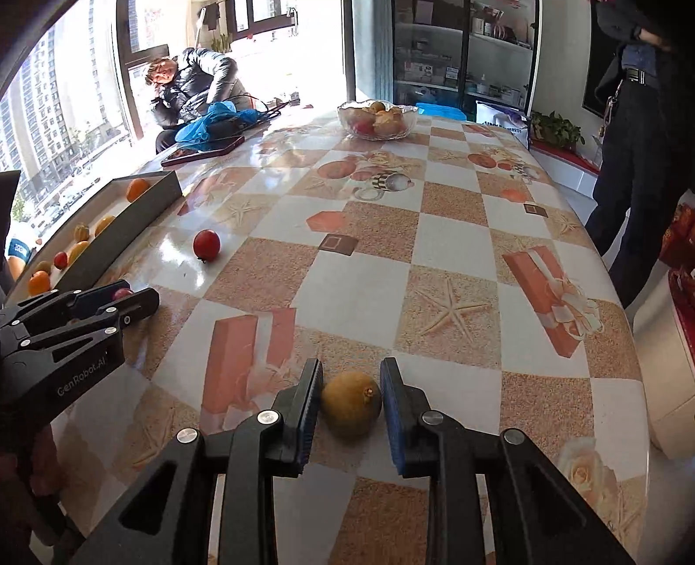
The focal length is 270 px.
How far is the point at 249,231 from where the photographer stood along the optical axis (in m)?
0.21

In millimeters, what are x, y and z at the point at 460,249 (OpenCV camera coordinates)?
(83, -25, 185)

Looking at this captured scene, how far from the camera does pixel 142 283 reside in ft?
0.58

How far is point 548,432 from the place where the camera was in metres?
0.09

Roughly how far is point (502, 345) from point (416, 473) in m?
0.10

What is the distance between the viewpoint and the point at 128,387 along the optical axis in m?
0.12

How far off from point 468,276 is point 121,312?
224 millimetres

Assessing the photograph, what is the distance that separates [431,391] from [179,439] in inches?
4.23

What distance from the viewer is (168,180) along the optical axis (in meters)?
0.25

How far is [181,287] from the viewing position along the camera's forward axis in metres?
0.17

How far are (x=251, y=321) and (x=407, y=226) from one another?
134 mm

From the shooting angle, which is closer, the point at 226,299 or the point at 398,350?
the point at 398,350

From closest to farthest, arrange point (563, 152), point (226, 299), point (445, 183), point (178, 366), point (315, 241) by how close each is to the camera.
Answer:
point (178, 366)
point (226, 299)
point (315, 241)
point (445, 183)
point (563, 152)

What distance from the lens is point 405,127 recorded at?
1.083 ft

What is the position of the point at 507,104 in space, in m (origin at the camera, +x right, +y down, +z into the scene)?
(1.039, -1.193, 1.259)

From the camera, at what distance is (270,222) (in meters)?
0.22

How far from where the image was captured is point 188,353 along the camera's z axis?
0.439ft

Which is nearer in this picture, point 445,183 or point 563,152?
point 445,183

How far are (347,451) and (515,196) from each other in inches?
11.18

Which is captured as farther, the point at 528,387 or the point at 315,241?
the point at 315,241

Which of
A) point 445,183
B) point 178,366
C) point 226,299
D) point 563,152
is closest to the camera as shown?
point 178,366

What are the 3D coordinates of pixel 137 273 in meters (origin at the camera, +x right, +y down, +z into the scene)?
(-0.183, -0.010, 0.184)

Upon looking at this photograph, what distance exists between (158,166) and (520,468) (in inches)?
23.27
